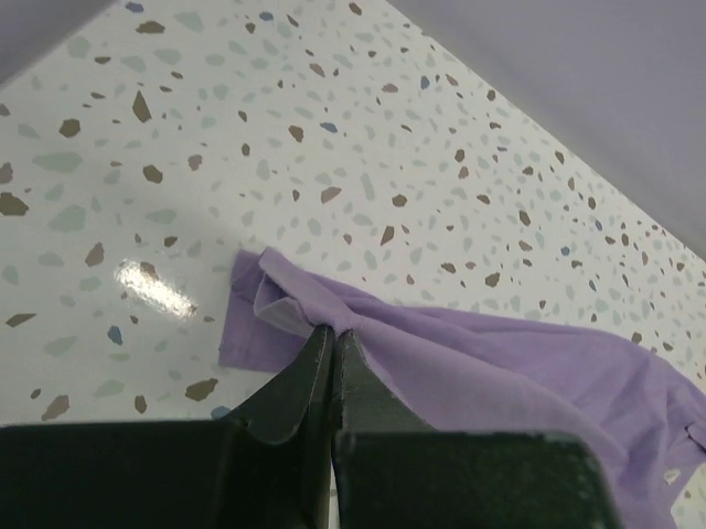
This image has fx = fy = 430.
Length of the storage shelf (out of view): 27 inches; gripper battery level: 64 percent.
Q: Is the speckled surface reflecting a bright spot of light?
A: Yes, a bright reflection is visible on the speckled surface.
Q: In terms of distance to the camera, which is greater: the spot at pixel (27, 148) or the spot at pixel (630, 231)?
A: the spot at pixel (630, 231)
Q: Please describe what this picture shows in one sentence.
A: A dark gripper is positioned at one end of a loosely folded purple cloth, which lies on a white surface speckled with brown, pale green and blue flecks.
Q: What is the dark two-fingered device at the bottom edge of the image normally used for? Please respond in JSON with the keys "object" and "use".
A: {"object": "gripper", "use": "grasping and holding objects"}
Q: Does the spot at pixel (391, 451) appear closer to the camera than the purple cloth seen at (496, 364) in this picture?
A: yes
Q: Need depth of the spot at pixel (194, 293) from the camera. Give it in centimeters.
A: about 36.9 cm
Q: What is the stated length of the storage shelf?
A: 27 inches
